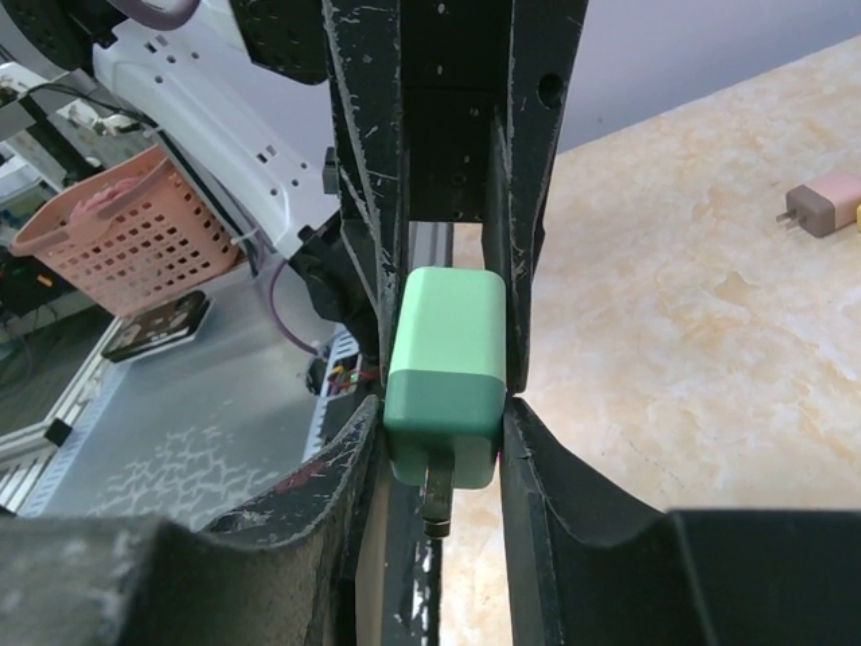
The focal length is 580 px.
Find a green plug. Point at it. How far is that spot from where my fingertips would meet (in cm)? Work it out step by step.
Where the fingertips would meet: pixel (454, 407), depth ≈ 14.9 cm
Green plug: pixel (443, 407), depth ≈ 12.5 cm
Ahead = object depth − fingertip depth = 12.5 − 14.9 = -2.4 cm
Right of the fingertips ≈ -0.2 cm
Down from the fingertips ≈ -0.3 cm
Straight-line distance = √(ahead² + right² + down²) = √((-2.4)² + (-0.2)² + (-0.3)²) = 2.4 cm
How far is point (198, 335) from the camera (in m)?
0.777
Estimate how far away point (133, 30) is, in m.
0.408
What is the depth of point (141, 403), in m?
0.710
